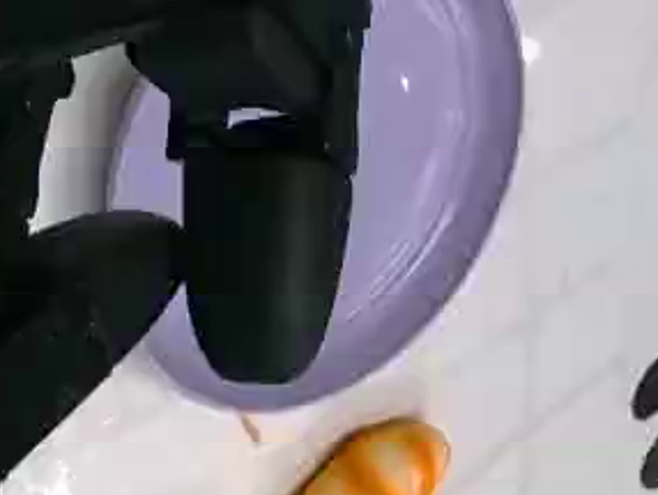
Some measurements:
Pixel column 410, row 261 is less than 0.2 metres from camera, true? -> No
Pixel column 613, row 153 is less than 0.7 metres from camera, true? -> Yes
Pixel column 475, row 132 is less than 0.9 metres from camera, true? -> Yes
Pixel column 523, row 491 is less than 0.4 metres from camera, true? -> No
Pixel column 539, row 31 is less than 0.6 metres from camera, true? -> Yes
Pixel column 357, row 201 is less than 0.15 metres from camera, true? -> No
